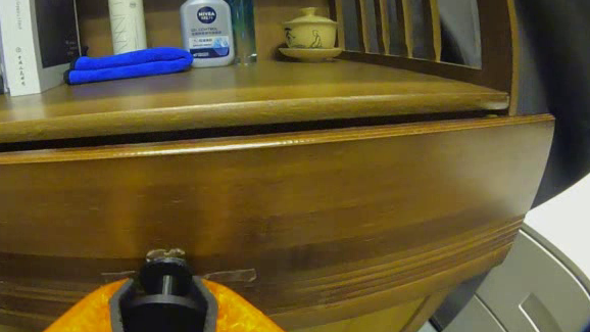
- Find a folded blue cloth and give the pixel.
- (130, 65)
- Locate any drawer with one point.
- (183, 208)
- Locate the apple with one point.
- This photo doesn't show any apple.
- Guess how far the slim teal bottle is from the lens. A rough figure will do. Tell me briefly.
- Somewhere near 383 mm.
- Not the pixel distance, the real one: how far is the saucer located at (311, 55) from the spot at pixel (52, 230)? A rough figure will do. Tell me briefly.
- Around 384 mm, point to point.
